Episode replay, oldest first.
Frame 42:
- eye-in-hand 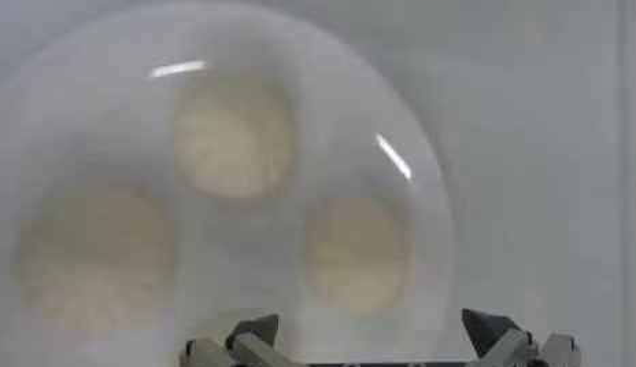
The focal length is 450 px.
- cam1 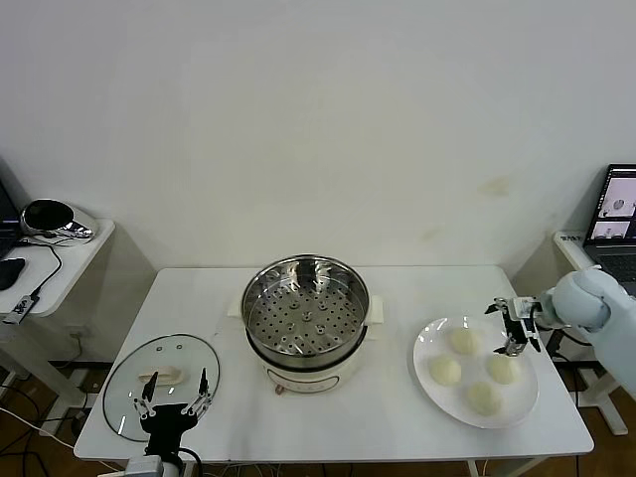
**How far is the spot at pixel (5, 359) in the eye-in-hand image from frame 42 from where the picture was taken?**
0.258 m.

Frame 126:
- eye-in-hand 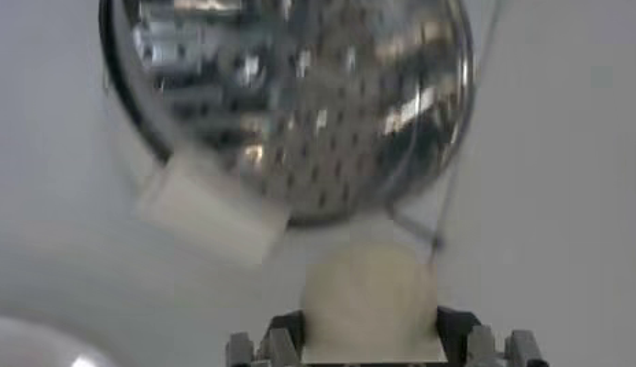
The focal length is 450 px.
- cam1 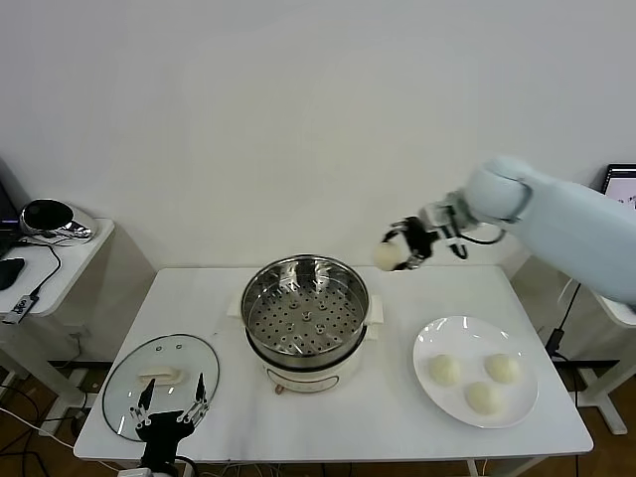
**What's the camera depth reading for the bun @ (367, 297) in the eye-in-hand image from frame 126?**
0.222 m.

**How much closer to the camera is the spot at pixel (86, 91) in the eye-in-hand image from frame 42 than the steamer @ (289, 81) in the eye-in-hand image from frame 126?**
0.103 m.

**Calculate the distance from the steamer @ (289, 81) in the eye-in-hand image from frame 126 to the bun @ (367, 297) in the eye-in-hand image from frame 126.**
0.221 m.

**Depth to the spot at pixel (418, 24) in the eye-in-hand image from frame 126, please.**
0.429 m.

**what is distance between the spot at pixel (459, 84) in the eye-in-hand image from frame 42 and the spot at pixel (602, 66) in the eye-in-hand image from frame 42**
0.188 m.

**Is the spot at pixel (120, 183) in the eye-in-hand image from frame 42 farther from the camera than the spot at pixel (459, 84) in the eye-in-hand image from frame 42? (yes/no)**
No.

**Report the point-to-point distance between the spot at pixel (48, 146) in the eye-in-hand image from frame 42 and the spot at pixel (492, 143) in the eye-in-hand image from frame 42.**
0.340 m.

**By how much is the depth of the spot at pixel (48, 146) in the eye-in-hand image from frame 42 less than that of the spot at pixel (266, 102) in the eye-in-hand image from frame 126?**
0.098 m.

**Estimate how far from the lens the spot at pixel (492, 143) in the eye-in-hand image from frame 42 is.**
0.403 m.

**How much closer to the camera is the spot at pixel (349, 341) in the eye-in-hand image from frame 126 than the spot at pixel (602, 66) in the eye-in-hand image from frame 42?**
0.244 m.

